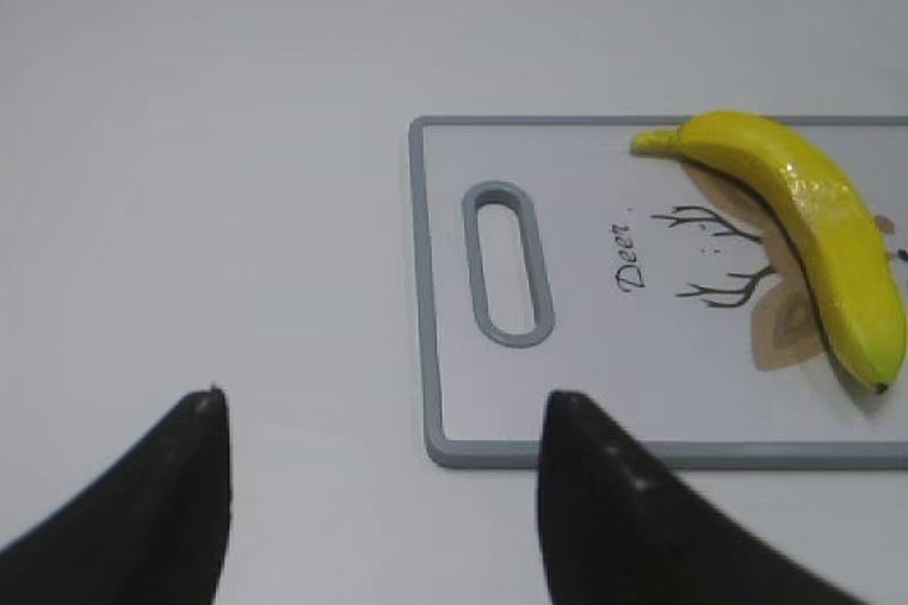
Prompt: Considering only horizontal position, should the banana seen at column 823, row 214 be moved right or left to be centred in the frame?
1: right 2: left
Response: 2: left

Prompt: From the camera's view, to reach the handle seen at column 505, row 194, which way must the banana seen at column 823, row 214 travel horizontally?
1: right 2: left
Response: 2: left

